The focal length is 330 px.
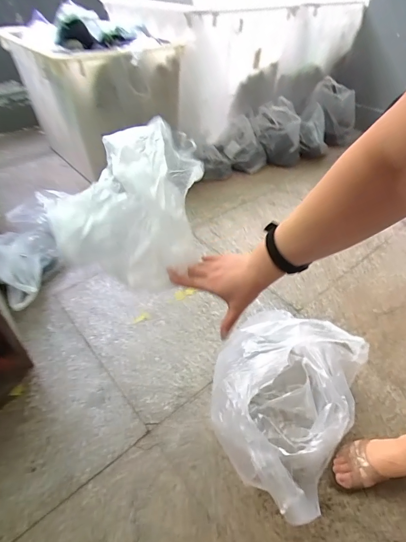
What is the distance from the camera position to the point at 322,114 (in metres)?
1.910

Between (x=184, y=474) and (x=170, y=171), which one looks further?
(x=184, y=474)

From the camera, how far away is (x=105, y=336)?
1.039 m

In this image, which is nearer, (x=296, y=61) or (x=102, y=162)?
(x=102, y=162)

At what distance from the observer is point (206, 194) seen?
1.712 m

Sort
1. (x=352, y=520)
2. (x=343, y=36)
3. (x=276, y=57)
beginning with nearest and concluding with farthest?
(x=352, y=520), (x=276, y=57), (x=343, y=36)

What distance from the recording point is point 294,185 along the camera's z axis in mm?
1729

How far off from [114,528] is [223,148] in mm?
1736

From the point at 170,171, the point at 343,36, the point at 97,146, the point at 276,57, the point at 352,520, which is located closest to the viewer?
the point at 170,171

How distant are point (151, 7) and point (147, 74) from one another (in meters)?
0.928

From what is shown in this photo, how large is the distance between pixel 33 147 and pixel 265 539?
2.528 metres

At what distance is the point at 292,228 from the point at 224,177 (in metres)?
1.523

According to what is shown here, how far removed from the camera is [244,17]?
65.73 inches

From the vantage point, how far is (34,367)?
953 millimetres

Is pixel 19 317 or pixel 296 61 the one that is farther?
pixel 296 61

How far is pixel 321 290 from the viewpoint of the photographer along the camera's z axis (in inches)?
46.86

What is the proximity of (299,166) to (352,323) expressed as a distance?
115.5 centimetres

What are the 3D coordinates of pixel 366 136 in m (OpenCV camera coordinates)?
(0.165, -0.136, 0.332)

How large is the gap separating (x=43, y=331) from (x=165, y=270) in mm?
695

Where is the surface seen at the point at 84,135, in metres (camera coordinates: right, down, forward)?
(-0.589, -0.671, 1.631)

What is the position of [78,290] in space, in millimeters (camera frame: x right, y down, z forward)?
(-452, 71, 1190)

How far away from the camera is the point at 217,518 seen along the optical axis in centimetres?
69.5

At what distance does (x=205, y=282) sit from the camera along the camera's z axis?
0.536 metres
